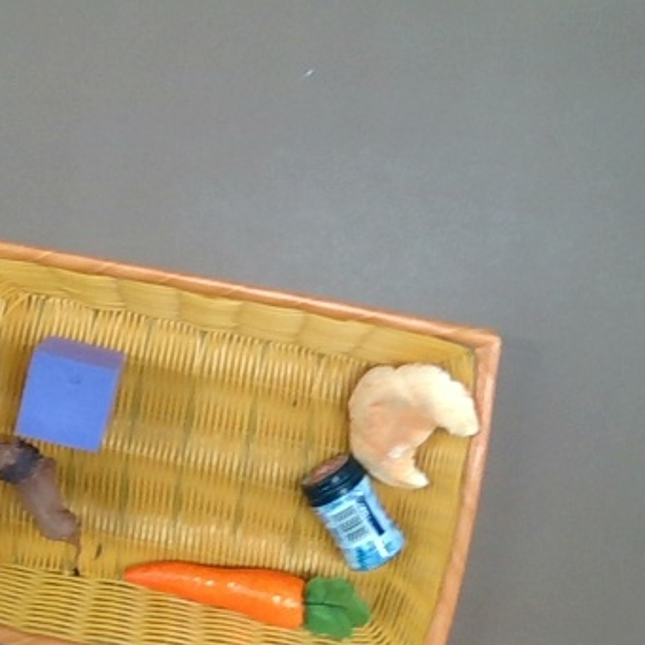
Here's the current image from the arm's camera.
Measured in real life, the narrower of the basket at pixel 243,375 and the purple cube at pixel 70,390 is the purple cube.
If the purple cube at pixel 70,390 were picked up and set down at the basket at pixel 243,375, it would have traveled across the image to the right.
